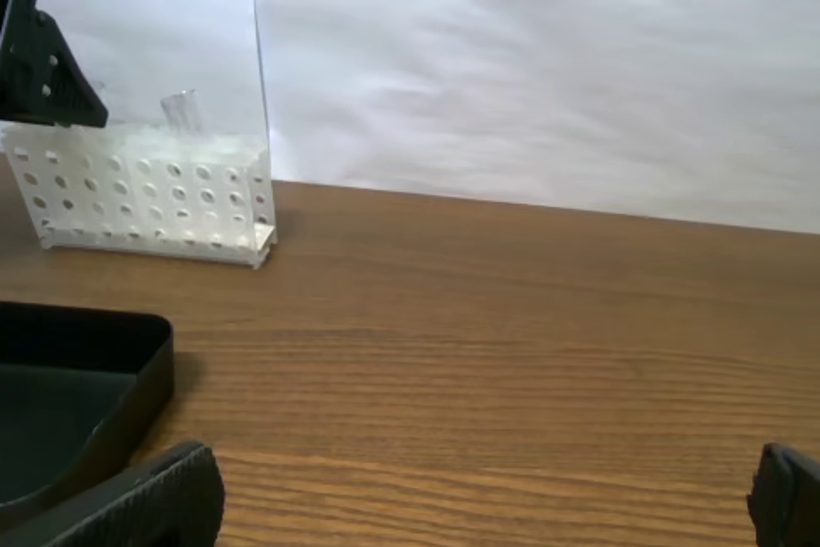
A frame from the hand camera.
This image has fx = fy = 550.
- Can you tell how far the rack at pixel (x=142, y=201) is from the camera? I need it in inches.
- Approx. 16.9 in.
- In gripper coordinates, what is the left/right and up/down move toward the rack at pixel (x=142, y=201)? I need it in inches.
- Left: 10.8 in / down: 2.2 in.
